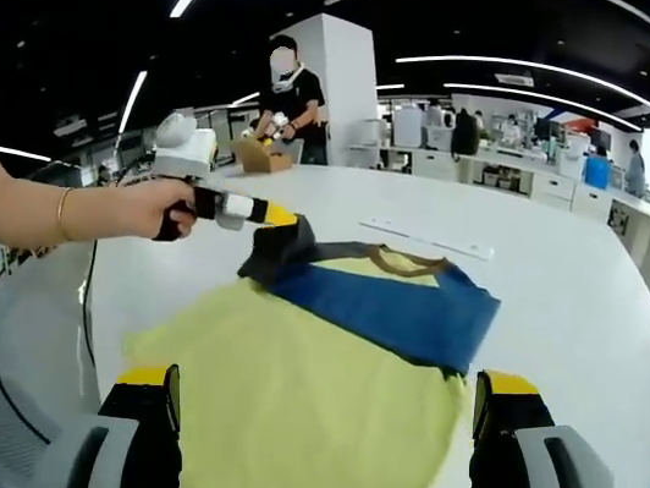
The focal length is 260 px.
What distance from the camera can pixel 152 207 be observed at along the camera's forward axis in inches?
8.55

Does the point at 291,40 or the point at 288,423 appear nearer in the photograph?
the point at 288,423

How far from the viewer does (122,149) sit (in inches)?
156.97

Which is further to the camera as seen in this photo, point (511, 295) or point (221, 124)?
point (221, 124)

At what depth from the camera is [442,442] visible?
14.5 centimetres

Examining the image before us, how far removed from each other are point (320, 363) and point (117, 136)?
6224 millimetres

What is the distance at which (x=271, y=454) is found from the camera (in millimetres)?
152

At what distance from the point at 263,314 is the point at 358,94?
3.202 meters

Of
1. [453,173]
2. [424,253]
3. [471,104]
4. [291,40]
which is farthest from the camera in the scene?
[471,104]

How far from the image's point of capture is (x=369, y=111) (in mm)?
3007

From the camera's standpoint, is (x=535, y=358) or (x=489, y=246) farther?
(x=489, y=246)

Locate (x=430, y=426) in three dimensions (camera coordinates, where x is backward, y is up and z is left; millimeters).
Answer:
(-163, -150, -88)

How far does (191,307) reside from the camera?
330 millimetres

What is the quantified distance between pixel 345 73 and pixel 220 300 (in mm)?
3094

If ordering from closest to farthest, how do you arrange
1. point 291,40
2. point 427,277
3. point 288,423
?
point 288,423
point 427,277
point 291,40

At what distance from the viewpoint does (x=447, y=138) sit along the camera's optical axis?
203.3cm

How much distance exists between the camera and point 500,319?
265 mm

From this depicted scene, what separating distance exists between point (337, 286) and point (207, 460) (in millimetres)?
273

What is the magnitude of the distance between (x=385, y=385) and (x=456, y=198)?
0.698 meters

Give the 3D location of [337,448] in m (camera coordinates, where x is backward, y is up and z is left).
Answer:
(-0.157, -0.159, -0.010)

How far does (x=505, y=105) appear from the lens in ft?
14.000

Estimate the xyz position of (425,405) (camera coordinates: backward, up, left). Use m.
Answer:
(-0.183, -0.140, -0.088)

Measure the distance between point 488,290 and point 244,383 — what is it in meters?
0.339
